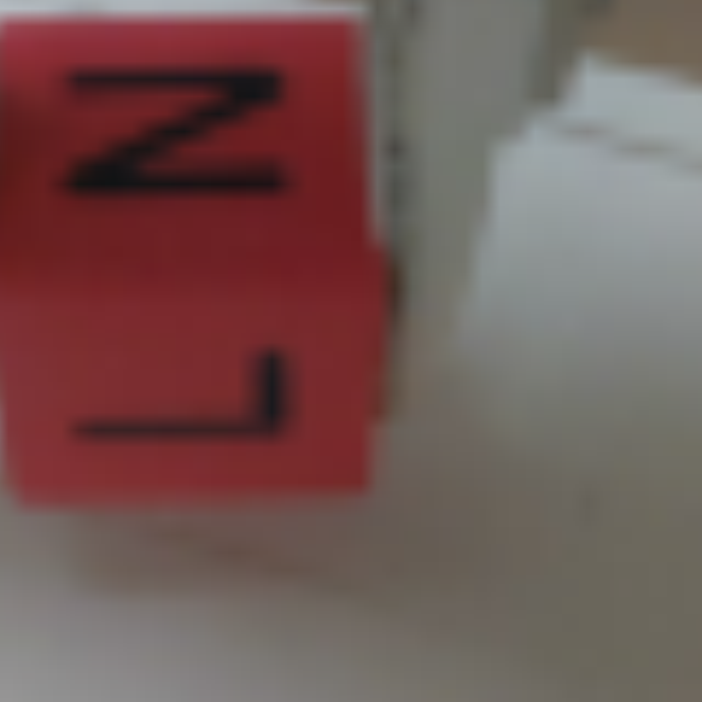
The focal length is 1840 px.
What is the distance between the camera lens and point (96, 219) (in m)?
0.176

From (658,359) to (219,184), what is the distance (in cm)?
6.5

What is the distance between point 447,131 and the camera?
0.164m

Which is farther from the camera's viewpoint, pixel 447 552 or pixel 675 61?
pixel 675 61

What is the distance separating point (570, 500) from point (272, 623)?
0.036 meters

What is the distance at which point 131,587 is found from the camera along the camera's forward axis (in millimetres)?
199

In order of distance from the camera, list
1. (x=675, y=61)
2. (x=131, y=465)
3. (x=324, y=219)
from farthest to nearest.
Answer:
(x=675, y=61)
(x=131, y=465)
(x=324, y=219)

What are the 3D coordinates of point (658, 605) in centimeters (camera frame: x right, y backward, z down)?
(3.3, -20.0, 2.7)

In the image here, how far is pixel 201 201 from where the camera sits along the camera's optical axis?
0.177 meters

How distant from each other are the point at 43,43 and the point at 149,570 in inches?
2.28

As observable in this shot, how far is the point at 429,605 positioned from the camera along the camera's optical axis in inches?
7.83

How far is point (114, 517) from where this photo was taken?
0.670ft

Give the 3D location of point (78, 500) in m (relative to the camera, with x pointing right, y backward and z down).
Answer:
(-0.030, -0.203, 0.017)

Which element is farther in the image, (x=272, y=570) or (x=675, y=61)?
(x=675, y=61)

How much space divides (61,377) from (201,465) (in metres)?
0.022

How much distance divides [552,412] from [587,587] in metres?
0.023

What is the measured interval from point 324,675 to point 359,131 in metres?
0.057

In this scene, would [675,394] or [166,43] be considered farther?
[675,394]

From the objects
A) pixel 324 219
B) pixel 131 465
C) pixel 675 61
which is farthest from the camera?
pixel 675 61

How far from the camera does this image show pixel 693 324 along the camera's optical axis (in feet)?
0.725

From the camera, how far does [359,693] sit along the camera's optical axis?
193 millimetres

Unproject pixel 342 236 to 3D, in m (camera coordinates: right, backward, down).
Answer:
(-0.001, -0.176, -0.011)

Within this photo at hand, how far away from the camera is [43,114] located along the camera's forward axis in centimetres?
18.1
